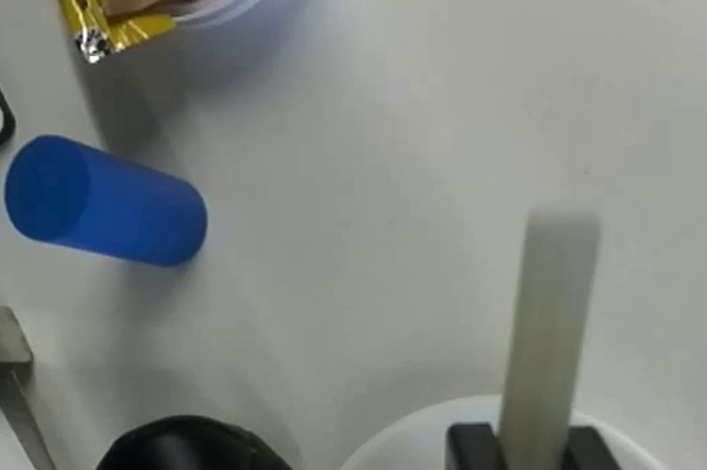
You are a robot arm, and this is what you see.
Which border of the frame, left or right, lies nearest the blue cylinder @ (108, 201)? left
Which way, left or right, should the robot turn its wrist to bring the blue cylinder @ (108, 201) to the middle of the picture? left
